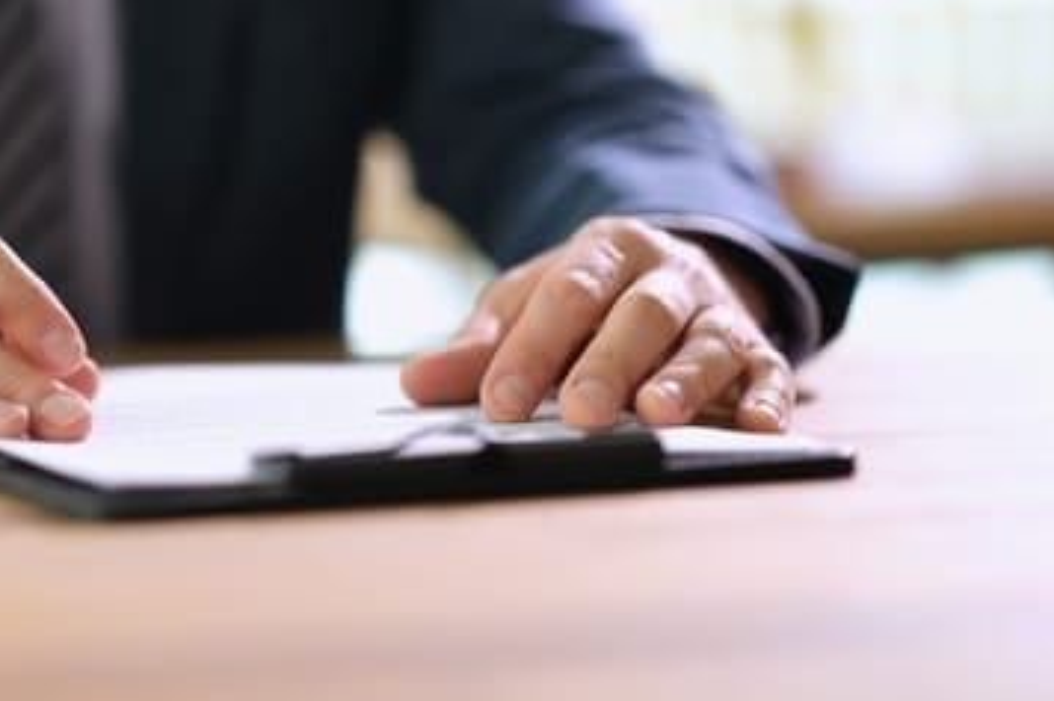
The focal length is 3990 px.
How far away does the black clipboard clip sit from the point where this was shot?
108.3 cm.
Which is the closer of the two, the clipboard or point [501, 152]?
The clipboard.
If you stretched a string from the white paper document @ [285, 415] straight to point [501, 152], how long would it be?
42.4 cm.
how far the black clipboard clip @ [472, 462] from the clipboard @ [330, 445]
4.0 cm.
